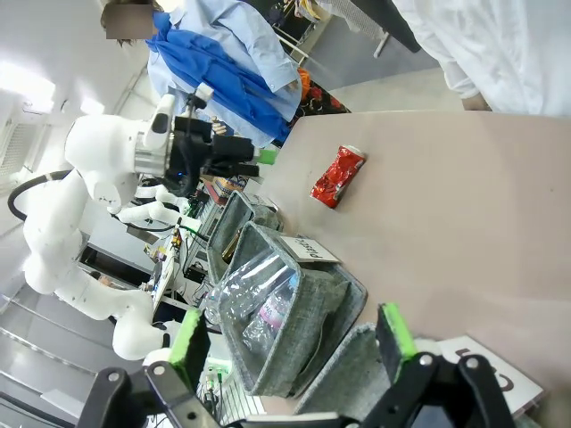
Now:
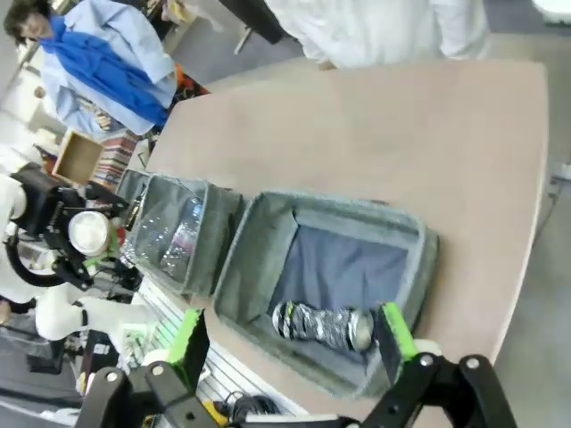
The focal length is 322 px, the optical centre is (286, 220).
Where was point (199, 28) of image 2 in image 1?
[336, 28]
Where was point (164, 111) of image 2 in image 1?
[286, 124]
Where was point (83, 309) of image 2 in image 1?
[165, 333]
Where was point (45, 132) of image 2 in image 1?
hidden
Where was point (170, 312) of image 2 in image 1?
hidden
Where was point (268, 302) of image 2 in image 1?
out of view
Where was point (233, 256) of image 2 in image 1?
[311, 397]
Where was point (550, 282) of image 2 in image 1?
out of view
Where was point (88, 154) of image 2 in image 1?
hidden
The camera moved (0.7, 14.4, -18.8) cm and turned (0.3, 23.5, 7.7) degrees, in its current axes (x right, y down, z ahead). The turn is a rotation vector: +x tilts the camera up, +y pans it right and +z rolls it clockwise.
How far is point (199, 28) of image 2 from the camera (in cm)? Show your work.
In image 1: (336, 28)
Lens distortion: too large to triangulate
Estimated depth: about 411.9 cm
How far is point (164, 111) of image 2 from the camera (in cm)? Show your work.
In image 1: (286, 124)
Lens distortion: too large to triangulate
Estimated depth: about 122.1 cm
